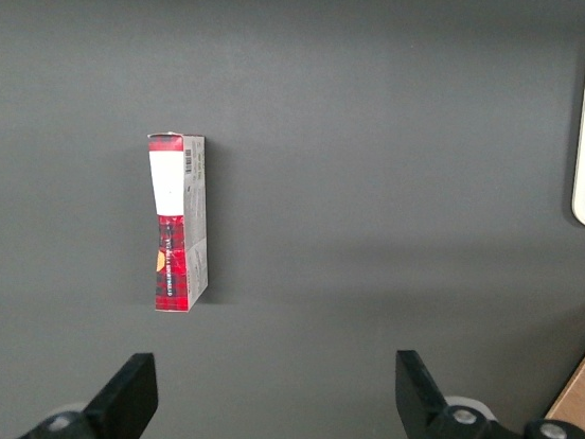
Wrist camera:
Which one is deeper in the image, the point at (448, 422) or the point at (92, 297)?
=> the point at (92, 297)
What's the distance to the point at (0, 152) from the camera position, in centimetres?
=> 53.9 centimeters
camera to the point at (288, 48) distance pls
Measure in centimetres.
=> 51.1 centimeters
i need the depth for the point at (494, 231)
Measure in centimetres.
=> 54.6 centimeters
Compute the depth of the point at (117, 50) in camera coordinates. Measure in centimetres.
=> 51.4 centimeters
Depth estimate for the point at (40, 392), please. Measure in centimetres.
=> 60.1 centimeters
